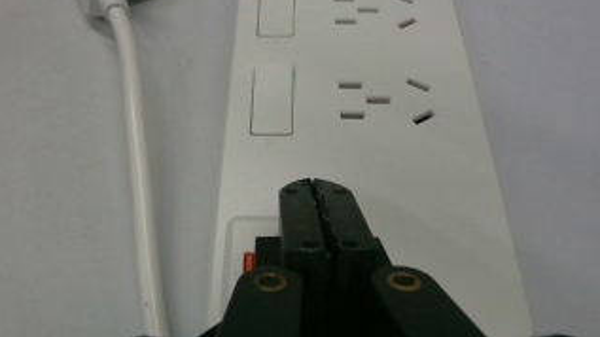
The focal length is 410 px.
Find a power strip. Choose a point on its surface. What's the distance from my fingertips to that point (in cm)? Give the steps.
Where the fingertips would meet: at (308, 211), depth ≈ 11.2 cm
Power strip: at (354, 116), depth ≈ 13.6 cm
Ahead = object depth - fingertip depth = 13.6 - 11.2 = 2.4 cm
Right of the fingertips ≈ 1.7 cm
Down from the fingertips ≈ -3.0 cm
Straight-line distance = √(ahead² + right² + down²) = √(2.4² + 1.7² + (-3.0)²) = 4.2 cm
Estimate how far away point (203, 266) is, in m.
0.139
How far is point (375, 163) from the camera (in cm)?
12.7
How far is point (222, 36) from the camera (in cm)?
18.7
